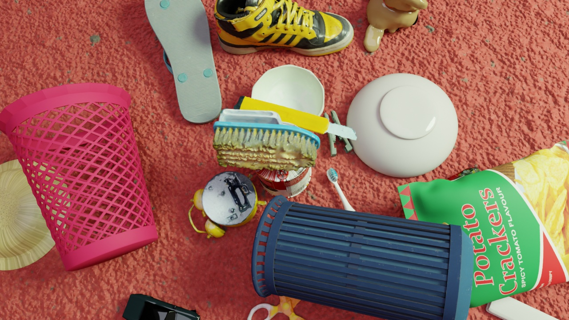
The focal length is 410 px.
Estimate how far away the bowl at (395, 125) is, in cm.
64.0
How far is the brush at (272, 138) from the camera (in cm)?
53.0
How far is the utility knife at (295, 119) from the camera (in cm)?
61.2
